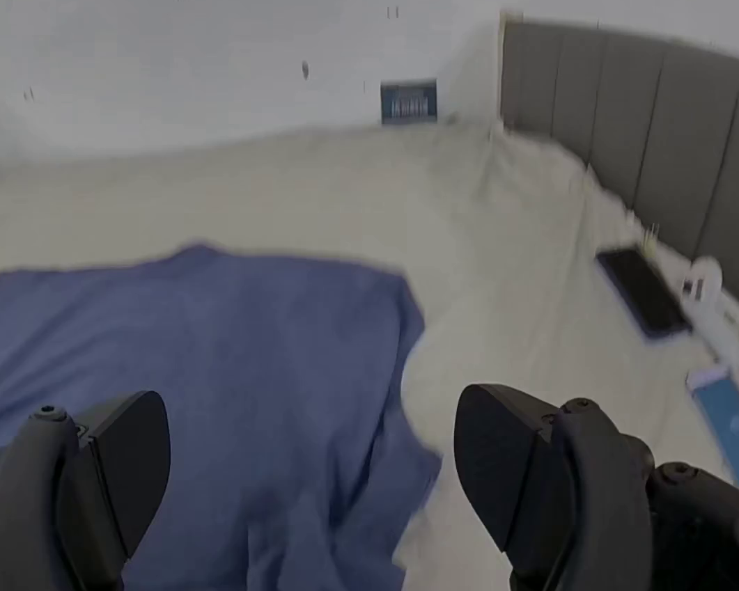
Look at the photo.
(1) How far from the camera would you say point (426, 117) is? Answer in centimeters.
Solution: The camera is 114 centimeters from point (426, 117).
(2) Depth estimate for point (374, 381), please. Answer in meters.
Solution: Estimated at 0.39 meters.
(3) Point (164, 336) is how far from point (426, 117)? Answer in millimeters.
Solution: Estimated: 1032 millimeters.
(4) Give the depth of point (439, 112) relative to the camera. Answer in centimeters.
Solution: Roughly 114 centimeters from the viewpoint.
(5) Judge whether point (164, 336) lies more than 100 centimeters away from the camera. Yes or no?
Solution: no
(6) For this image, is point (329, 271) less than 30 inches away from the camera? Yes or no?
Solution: yes
